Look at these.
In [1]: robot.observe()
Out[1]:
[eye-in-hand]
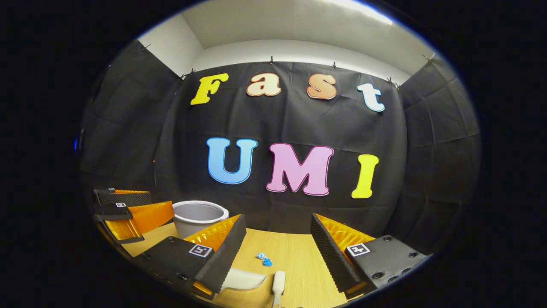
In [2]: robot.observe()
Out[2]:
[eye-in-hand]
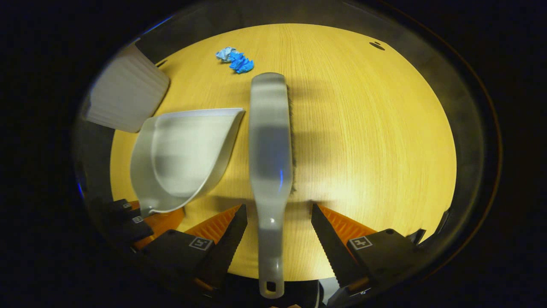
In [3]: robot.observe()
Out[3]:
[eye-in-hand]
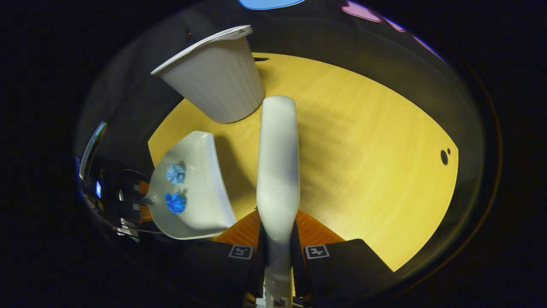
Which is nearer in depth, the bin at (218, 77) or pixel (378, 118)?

bin at (218, 77)

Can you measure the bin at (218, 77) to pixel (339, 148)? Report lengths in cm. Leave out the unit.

24.7

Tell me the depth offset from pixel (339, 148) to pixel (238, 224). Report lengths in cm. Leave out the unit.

-12.7

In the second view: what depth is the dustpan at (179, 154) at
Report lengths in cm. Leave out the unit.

17.6

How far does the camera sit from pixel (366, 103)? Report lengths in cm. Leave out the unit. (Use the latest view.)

24.7

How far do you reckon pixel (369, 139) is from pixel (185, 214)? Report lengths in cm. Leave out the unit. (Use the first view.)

100.7

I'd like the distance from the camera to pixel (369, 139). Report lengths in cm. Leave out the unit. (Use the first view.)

65.1

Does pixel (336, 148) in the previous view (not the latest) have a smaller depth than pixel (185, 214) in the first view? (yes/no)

Yes.

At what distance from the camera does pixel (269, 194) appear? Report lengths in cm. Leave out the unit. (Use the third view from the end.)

74.2

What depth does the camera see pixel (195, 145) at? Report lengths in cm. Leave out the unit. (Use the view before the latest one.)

17.6

